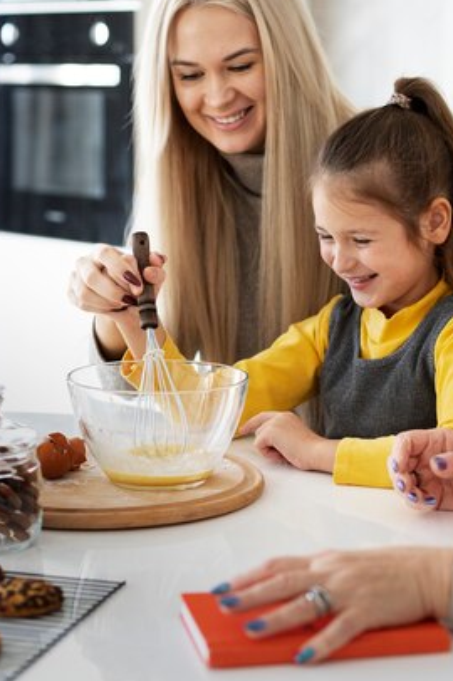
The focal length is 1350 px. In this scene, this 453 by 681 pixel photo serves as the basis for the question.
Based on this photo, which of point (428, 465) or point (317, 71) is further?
point (317, 71)

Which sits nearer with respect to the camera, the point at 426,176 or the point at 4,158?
the point at 426,176

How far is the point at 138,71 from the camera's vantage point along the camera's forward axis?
2.08 metres

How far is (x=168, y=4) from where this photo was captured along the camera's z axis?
1981mm

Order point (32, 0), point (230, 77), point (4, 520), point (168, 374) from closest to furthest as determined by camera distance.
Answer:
point (4, 520) < point (168, 374) < point (230, 77) < point (32, 0)

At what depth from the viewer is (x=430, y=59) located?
370 cm

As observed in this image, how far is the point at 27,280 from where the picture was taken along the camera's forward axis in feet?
11.9

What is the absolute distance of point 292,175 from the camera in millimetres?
1973

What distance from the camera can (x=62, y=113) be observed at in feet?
11.6

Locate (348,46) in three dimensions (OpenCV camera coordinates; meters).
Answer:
(0.34, -0.83, 3.84)

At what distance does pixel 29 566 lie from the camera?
118 cm

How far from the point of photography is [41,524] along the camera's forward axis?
4.09 ft

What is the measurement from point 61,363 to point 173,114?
5.09 ft

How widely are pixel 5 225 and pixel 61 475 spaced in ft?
7.86

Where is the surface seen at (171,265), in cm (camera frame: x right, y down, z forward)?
(-8, -11, 203)

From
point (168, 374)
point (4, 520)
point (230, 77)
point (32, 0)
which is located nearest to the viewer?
point (4, 520)

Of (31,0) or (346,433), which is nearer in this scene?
(346,433)

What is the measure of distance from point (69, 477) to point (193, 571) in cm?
29

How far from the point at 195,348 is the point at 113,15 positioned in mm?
1518

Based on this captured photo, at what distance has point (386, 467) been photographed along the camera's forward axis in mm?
1415

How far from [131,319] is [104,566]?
0.65 m

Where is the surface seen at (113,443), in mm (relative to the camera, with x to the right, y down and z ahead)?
(-113, 103, 1354)

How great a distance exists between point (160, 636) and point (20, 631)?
11 cm
